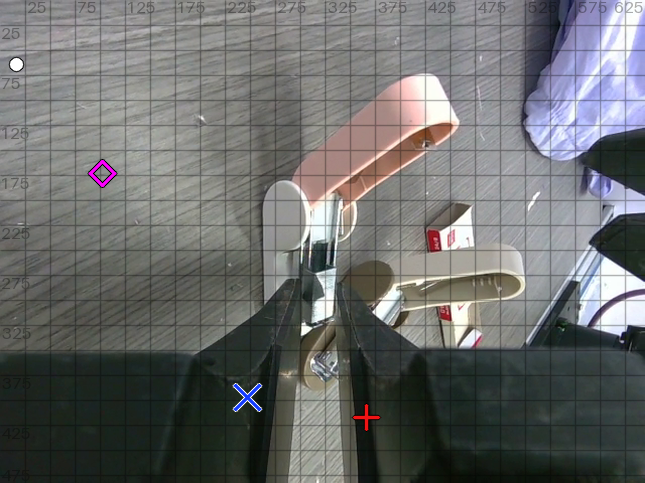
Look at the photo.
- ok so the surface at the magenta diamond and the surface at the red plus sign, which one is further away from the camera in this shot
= surface at the magenta diamond
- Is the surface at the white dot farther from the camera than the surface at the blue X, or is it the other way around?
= surface at the white dot
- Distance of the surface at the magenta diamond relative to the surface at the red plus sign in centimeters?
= 10.2
